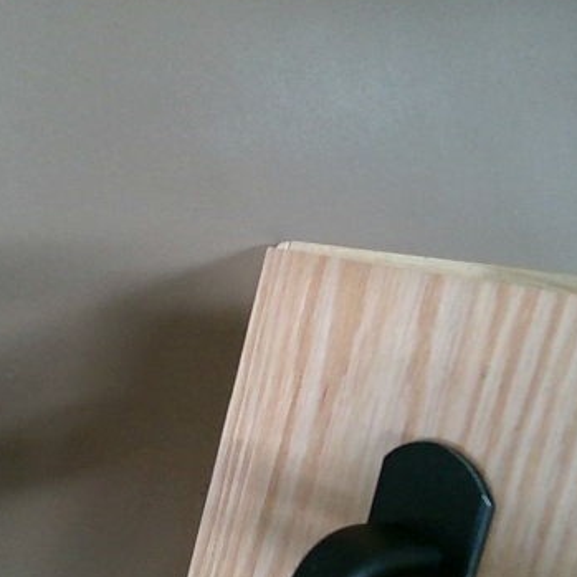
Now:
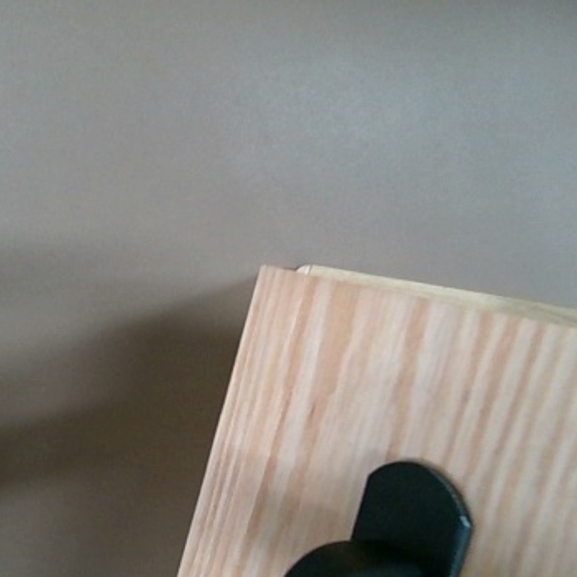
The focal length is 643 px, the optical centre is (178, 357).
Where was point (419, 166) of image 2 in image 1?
[405, 138]
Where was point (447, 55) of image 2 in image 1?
[432, 20]
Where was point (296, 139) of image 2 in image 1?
[275, 112]
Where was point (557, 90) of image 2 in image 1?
[550, 55]
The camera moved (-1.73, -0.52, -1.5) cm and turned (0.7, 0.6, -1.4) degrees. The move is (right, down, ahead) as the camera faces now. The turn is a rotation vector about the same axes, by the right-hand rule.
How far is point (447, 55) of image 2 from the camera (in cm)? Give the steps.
Same point in image 1: (432, 20)
Lens distortion: small
Without the rotation = (432, 20) rotated by (-0.7, -0.6, 1.4) degrees = (431, 37)
Shift in y = 37 - 55 = -18 px
Pixels from centre = 37 - 357 = -320 px
Depth = (focal length * move down - pixels from centre * move ahead) / shift = (643 * (-0.52) - (-320) * (-1.5)) / (-18) = (-334.36 - 480) / (-18) = -814.36 / (-18) = 45.2 cm
